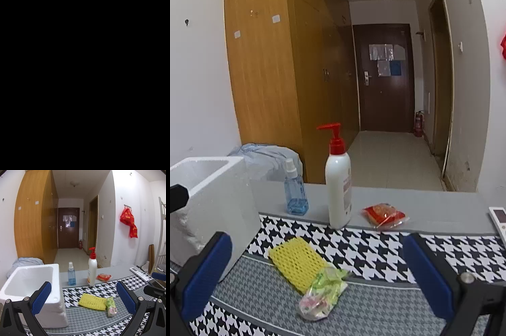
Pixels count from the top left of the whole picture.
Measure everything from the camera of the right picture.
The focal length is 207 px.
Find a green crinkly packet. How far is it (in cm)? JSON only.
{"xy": [322, 292], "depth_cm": 24.1}
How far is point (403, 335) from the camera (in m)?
0.184
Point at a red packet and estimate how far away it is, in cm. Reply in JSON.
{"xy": [384, 215], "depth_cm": 38.1}
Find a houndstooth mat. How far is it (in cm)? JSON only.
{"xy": [463, 255], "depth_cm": 27.7}
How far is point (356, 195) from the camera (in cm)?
50.1
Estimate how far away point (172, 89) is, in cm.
99.2
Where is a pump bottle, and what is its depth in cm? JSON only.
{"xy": [338, 188], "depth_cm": 36.0}
